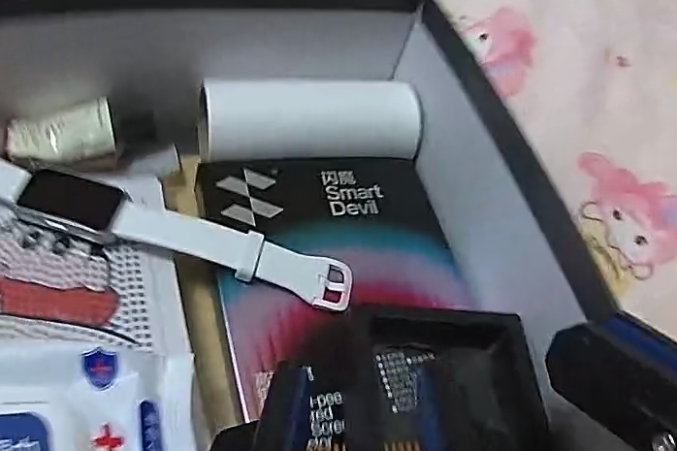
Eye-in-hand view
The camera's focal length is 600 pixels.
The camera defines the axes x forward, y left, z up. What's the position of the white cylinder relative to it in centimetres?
(26.2, 1.9, 5.0)
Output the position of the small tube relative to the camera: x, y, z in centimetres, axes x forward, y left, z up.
(23.2, 12.5, 4.2)
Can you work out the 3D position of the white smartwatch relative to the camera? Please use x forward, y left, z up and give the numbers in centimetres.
(21.1, 10.2, 0.9)
